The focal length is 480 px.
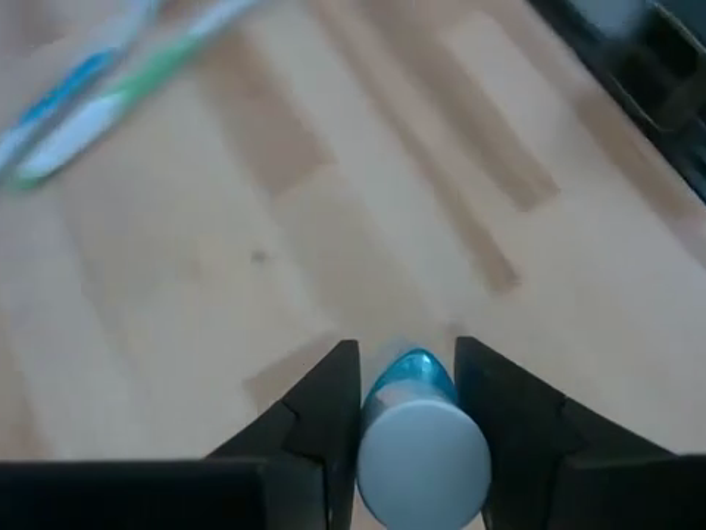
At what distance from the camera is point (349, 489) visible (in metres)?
0.08

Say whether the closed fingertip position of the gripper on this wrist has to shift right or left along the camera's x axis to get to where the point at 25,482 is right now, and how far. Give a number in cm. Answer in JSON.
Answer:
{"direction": "left", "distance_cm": 3.7}

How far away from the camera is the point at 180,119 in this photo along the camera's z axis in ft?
0.84

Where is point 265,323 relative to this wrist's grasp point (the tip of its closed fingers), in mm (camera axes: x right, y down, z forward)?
(-53, 7, 112)

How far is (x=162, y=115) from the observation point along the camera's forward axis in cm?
25.7

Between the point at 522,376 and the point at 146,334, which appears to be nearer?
the point at 522,376

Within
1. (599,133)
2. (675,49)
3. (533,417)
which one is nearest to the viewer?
(533,417)

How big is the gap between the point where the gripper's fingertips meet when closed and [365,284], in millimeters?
115

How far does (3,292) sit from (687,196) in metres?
0.34

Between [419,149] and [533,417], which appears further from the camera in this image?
[419,149]

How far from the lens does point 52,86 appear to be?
267 mm

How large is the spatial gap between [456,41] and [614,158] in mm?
104

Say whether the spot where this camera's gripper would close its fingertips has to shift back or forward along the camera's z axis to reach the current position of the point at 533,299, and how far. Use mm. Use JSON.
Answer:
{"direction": "forward", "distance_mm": 108}

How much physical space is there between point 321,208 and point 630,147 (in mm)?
159

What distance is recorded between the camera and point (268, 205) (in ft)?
0.78

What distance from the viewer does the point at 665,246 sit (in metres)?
0.22

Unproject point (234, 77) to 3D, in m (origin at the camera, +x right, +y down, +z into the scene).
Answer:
(-0.064, -0.102, 0.261)

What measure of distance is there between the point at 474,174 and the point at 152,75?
0.595 ft

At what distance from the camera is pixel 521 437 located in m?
0.07

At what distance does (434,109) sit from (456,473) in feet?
0.68

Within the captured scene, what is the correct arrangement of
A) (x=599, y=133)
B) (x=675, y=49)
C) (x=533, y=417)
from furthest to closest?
(x=599, y=133) > (x=675, y=49) > (x=533, y=417)

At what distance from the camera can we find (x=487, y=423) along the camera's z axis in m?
0.08

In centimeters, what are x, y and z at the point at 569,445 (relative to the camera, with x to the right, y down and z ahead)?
(2.8, 2.3, 6.0)

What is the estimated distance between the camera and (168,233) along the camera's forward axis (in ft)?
0.78

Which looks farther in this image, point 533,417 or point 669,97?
point 669,97

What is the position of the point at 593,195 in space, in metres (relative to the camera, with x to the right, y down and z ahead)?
(0.118, -0.034, 0.230)

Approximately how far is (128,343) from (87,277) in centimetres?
4.1
